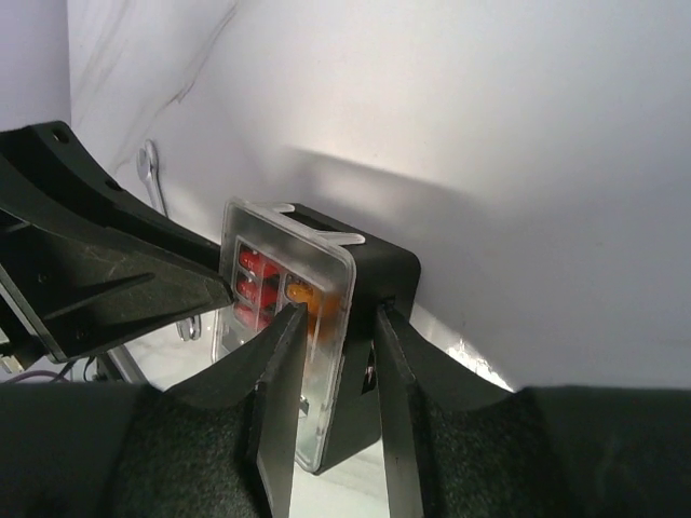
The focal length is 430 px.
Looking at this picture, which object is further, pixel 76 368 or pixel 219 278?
pixel 76 368

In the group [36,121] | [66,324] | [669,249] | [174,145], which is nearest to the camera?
[669,249]

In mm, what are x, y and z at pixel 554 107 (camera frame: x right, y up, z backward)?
(61, 45, -126)

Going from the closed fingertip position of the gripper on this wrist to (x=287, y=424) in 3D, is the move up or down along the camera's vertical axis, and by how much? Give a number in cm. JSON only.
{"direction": "down", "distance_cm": 1.8}

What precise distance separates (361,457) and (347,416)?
0.145ft

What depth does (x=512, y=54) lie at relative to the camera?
0.437ft

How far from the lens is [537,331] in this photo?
13.7cm

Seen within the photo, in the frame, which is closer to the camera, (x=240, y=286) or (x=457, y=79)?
(x=457, y=79)

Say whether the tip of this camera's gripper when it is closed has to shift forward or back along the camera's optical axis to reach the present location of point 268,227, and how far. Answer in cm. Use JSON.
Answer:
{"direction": "forward", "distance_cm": 2.0}

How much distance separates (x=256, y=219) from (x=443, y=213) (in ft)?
0.243

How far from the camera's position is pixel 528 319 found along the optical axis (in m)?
0.139

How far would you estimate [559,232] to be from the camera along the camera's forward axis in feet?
0.424

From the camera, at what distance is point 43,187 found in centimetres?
17.6

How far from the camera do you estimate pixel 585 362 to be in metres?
0.128

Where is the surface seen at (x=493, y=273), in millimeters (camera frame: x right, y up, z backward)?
(49, -5, -145)

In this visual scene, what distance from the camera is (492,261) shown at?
0.145m

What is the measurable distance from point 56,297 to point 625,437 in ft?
0.660

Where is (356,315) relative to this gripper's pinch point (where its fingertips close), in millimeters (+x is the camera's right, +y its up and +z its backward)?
(8, -1, 6)

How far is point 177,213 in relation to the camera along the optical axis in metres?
0.323

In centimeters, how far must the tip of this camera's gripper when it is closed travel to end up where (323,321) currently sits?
0.5

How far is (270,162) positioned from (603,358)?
0.571 feet

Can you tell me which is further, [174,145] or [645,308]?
[174,145]

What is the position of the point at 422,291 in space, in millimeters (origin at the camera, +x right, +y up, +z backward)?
(29, -13, -165)

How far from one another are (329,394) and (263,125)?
14.6cm

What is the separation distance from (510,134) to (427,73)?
40 millimetres

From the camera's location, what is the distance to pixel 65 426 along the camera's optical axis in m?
0.032

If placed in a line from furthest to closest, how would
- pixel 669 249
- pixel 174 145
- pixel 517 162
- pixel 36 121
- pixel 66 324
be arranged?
1. pixel 36 121
2. pixel 174 145
3. pixel 66 324
4. pixel 517 162
5. pixel 669 249
